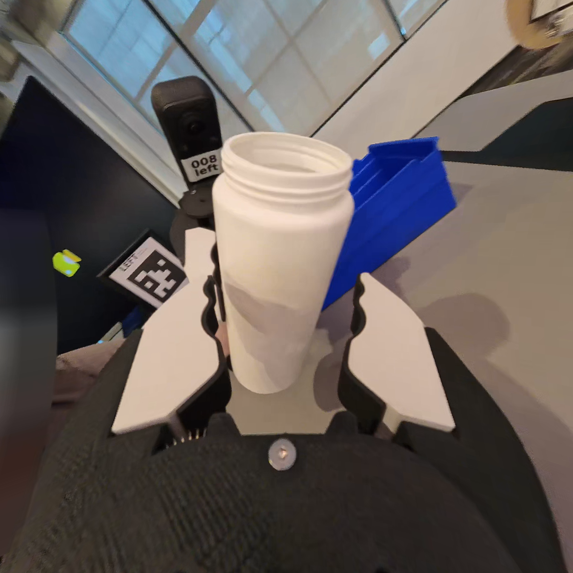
Hey, which is nearer the camera, the bottle located at [279, 248] or the blue bin located at [397, 201]?
the bottle

Kindly provide the distance between the bottle located at [279, 248] and the blue bin located at [397, 201].
10.9 inches

From the camera, how far is the point at [427, 35]?
85.3 inches

dist the black-and-white marker located at [152, 272] to the grey table located at [496, 279]?
38.1 inches

What's the distance from my viewpoint to the point at [76, 352]?
15.8 inches

Which of these is closer to the viewer: the grey table located at [496, 279] or the point at [179, 418]?
the point at [179, 418]

Depth order question: does the point at [256, 76] come after the black-and-white marker located at [152, 272] going away from the camera? Write 1 for yes and 0 for no.
1

How far back from the lens is the point at [99, 314]?
65.8 inches

